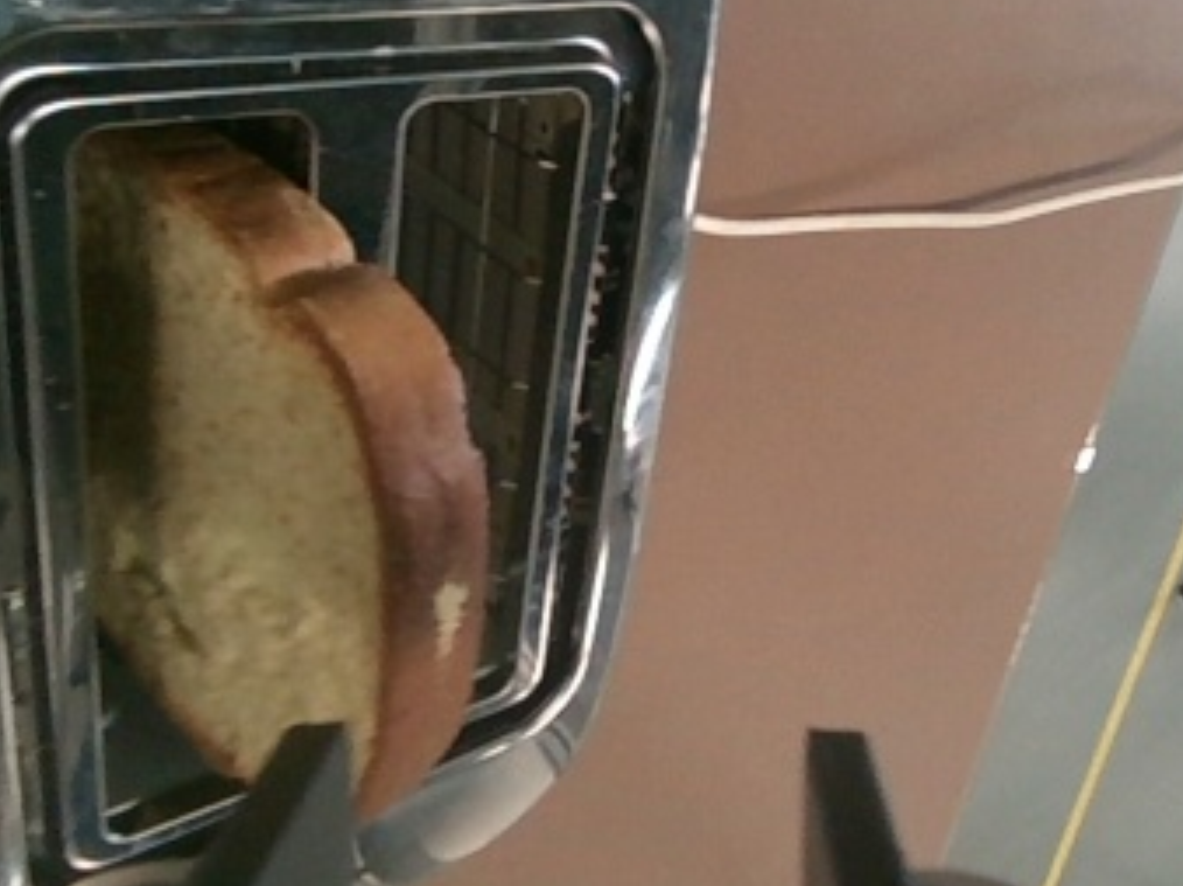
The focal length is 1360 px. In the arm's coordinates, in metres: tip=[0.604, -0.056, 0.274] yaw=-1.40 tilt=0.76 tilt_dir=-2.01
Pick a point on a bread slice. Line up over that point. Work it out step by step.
Bread slice: pixel (285, 467)
Spot straight below the gripper: (405, 600)
Error right in the image ≈ -0.006 m
Error up in the image ≈ 0.013 m
Image right, in the arm's axes = (cos(yaw), sin(yaw)) = (cos(-1.40), sin(-1.40)) = (0.170, -0.985)
Image up, in the arm's axes = (-sin(yaw), cos(yaw)) = (0.985, 0.170)
Move = error right × image right + error up × image up = -0.006 × (0.170, -0.985) + 0.013 × (0.985, 0.170) = (0.012, 0.008) m
Target = tip + move = (0.604, -0.056) + (0.012, 0.008) = (0.616, -0.048) m
Distance to move = √(0.012² + 0.008²) = 0.014 m
Lined up before the move (within 0.02 m)? 0.014 < 0.02, so yes
